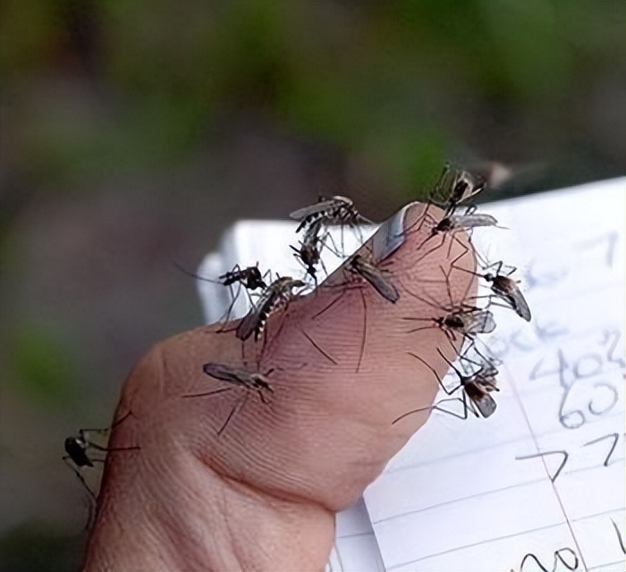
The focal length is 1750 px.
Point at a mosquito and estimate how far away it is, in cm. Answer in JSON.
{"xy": [469, 389], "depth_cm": 21.8}
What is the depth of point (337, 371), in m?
0.200
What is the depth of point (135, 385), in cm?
21.3
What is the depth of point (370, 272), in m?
0.201
